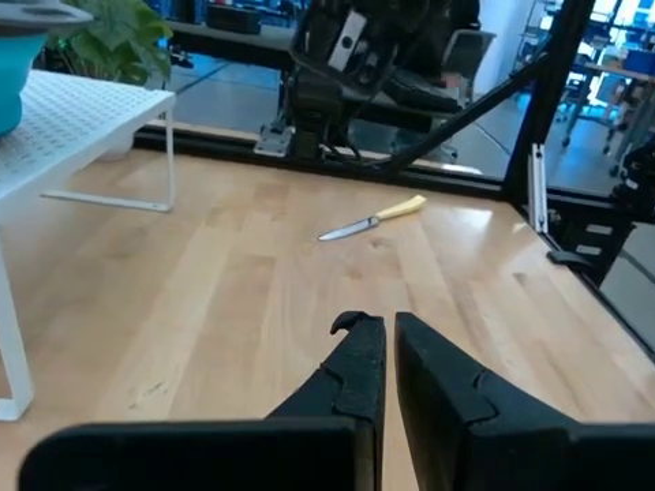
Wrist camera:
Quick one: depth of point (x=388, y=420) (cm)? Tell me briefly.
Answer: Looks like 30.4 cm.
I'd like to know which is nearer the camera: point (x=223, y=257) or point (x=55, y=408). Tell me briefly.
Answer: I'd say point (x=55, y=408).
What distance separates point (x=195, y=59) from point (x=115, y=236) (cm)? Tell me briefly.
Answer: ~85.9 cm
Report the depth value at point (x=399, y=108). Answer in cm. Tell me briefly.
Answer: It's roughly 107.5 cm from the lens.
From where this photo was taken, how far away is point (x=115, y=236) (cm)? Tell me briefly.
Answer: The camera is 46.8 cm from point (x=115, y=236).
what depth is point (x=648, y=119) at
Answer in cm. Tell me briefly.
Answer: The depth is 372.1 cm.
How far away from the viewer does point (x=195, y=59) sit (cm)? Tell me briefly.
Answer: Maybe 117.1 cm.
